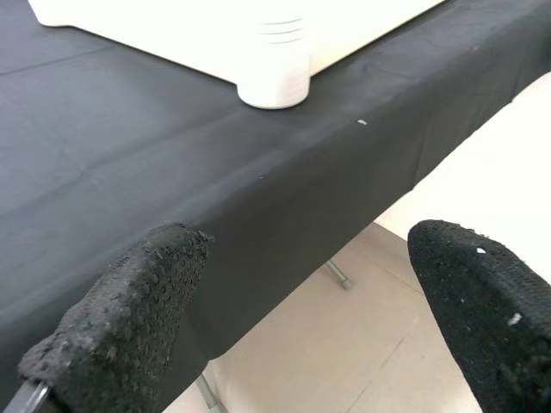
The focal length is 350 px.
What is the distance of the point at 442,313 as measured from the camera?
8.5 cm

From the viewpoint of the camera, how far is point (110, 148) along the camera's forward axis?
0.742 ft

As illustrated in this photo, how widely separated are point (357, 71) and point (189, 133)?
15.2 cm

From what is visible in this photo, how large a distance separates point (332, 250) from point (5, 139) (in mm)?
242

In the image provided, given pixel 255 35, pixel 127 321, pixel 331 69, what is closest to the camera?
pixel 127 321

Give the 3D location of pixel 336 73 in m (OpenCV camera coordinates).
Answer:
(0.048, -0.113, 0.290)

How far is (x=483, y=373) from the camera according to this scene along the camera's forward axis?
0.071 metres

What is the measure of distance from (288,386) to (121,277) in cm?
86.2

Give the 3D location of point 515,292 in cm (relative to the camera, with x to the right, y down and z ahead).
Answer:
(4.3, 1.5, 6.4)

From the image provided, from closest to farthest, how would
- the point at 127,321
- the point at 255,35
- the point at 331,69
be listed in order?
the point at 127,321 → the point at 255,35 → the point at 331,69

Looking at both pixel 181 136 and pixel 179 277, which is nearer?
pixel 179 277

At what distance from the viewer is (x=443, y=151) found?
33.4 centimetres

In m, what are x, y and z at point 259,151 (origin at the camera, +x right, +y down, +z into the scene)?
(-0.012, -0.035, 0.215)

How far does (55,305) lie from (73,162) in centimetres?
10.3

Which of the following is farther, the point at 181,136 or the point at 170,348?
the point at 181,136

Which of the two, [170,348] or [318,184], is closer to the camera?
[170,348]

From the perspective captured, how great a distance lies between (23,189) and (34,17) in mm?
401

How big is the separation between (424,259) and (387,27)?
315 mm

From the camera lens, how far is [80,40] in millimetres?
389

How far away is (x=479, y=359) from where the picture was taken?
72mm

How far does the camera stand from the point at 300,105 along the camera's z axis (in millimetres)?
252

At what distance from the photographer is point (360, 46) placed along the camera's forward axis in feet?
1.045

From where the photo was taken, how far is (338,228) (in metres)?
0.255
